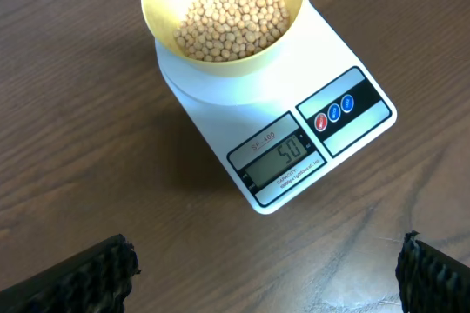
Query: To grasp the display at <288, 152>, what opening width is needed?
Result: ~2.0cm
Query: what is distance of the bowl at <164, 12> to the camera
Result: ~21.3cm
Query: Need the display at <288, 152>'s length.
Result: ~5.1cm
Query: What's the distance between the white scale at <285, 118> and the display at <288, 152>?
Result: ~2.9cm
